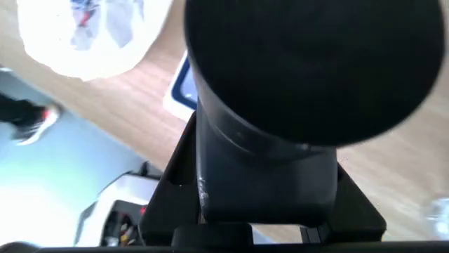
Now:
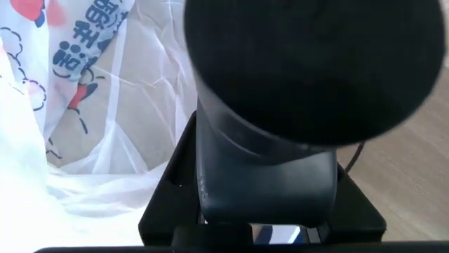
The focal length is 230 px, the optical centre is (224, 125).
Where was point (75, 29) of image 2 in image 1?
out of view
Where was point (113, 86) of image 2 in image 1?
[103, 9]
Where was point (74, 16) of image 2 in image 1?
out of view
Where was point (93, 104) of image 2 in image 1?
[94, 21]
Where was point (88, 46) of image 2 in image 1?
out of view
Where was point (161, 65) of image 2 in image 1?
out of view
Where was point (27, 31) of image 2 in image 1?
out of view
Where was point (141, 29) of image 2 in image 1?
out of view
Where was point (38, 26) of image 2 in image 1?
out of view
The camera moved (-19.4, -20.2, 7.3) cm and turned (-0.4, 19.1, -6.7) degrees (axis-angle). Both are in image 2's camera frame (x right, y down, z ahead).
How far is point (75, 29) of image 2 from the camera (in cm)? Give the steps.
In image 1: out of view, so can't triangulate
Estimated depth ≈ 24.2 cm
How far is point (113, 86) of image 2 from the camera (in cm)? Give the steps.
In image 1: (103, 9)
Lens distortion: small
With the camera's turn undone = (103, 9) rotated by (0.4, -19.1, 6.7) degrees = (-1, -48)
Disparity in y = -48 - 86 = -134 px
Pixels from centre = -48 - 125 = -173 px
Depth = (focal length × move down - pixels from centre × move ahead) / disparity = (230 × (-20.2) - (-173) × 7.3) / (-134) = (-4646 - (-1262.9)) / (-134) = -3383.1 / (-134) = 25.2 cm
